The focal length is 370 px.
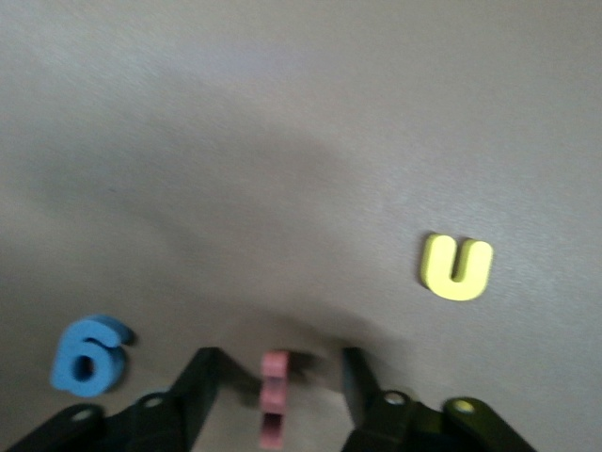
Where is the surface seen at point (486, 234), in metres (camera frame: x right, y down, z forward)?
(0.073, 0.003, 0.145)

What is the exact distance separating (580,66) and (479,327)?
0.108m

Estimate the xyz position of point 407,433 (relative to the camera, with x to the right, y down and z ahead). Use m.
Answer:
(0.030, 0.059, 0.103)

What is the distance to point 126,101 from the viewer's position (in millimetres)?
144

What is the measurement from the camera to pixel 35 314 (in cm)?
15.3

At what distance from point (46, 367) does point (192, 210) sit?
0.094m

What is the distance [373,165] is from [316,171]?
23mm

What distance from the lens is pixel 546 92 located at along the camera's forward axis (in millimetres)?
139

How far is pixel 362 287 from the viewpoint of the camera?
5.81 inches

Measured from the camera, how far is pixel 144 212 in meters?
0.147

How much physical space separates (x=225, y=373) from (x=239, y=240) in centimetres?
5.7

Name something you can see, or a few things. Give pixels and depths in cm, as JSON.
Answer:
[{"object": "red letter", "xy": [272, 401], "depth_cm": 12.9}]

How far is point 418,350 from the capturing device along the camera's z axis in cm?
14.9

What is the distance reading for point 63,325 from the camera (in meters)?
0.153

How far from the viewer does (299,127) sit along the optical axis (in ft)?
0.469
